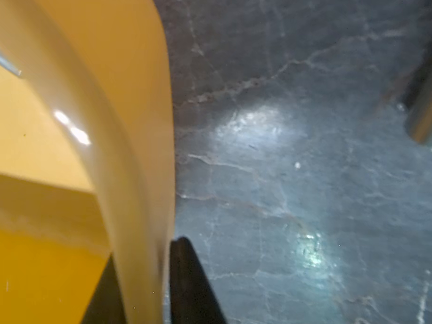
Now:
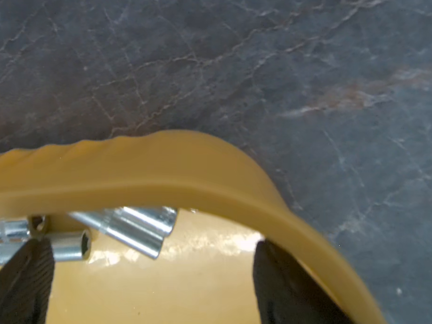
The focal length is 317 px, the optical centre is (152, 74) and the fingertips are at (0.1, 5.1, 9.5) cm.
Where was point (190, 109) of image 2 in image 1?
out of view
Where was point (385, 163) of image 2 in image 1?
[321, 8]
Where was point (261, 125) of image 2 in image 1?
out of view
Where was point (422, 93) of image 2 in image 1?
out of view
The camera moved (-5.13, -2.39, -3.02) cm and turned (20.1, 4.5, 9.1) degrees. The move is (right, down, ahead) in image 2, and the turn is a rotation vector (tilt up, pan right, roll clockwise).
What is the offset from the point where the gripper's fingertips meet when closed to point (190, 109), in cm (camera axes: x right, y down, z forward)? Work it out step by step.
Match in image 1: out of view, so can't triangulate
Depth by eye ~ 13.0 cm
Right of the camera = (x - centre x) * depth / focal length = (190 - 152) * 13.0 / 317 = 1.6 cm
Down from the camera = (y - centre y) * depth / focal length = (109 - 74) * 13.0 / 317 = 1.4 cm
From the fingertips = (right, down, depth) - fingertips = (1.6, 1.4, 13.0) - (0.1, 5.1, 9.5) = (1.5, -3.7, 3.5) cm
If I closed now, would that point be between the fingertips? no
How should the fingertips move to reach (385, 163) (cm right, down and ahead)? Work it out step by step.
Match in image 1: (321, 8)
Lens distortion: small
Without the rotation = (321, 8) rotated by (-20.1, -4.5, -9.1) degrees = (284, 98)
Parallax in x = 284 - 385 = -101 px
Pixels from centre = 284 - 152 = 132 px
Depth = (focal length * move right - pixels from centre * move ahead) / parallax = (317 * (-5.13) - 132 * (-3.02)) / (-101) = (-1626.21 - (-398.64)) / (-101) = -1227.57 / (-101) = 12.2 cm
Right of the camera ~ 9.0 cm
Down from the camera ~ 3.2 cm
From the fingertips = (right, down, depth) - fingertips = (9.0, 3.2, 12.2) - (0.1, 5.1, 9.5) = (8.9, -1.9, 2.7) cm
If I closed now, would that point be between the fingertips? no
